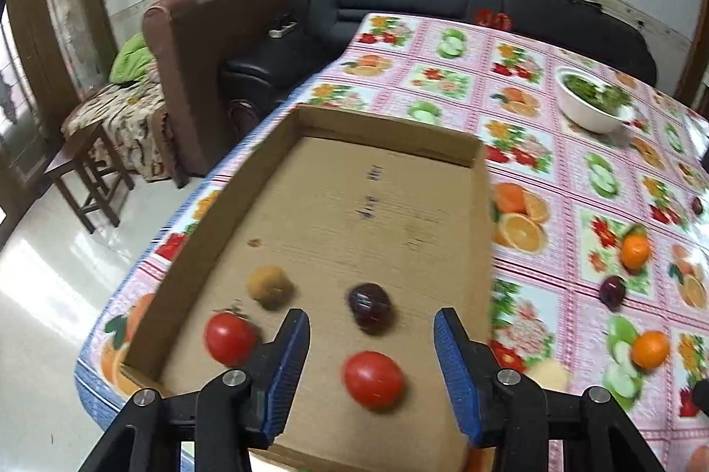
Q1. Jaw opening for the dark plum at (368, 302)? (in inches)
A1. To fit around the dark plum at (368, 302), the fingers should spread 1.0 inches.

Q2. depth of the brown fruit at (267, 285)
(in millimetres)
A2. The brown fruit at (267, 285) appears at a camera distance of 202 millimetres.

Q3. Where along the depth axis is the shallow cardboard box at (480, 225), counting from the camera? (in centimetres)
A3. The camera is separated from the shallow cardboard box at (480, 225) by 24.1 centimetres.

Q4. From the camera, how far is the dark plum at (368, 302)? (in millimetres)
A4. The dark plum at (368, 302) has a depth from the camera of 193 millimetres.

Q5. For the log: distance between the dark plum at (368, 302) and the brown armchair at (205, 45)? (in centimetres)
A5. Measured point to point, the dark plum at (368, 302) and the brown armchair at (205, 45) are 134.1 centimetres apart.

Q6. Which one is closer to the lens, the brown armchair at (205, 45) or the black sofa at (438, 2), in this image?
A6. Between the brown armchair at (205, 45) and the black sofa at (438, 2), the one closer to the camera is the brown armchair.

